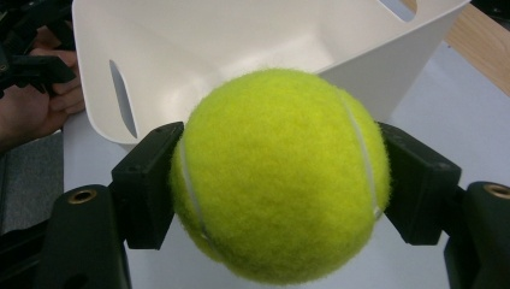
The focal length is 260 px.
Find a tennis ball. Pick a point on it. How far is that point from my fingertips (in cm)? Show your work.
Where the fingertips would meet: pixel (275, 159), depth ≈ 11.2 cm
Tennis ball: pixel (280, 171), depth ≈ 6.4 cm
Forward = object depth − fingertip depth = 6.4 − 11.2 = -4.8 cm
Right of the fingertips ≈ -0.2 cm
Down from the fingertips ≈ 0.0 cm
Distance = √(forward² + right² + down²) = √((-4.8)² + (-0.2)² + 0.0²) = 4.8 cm
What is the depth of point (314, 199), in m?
0.06
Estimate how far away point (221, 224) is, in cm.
6.8
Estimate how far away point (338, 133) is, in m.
0.07
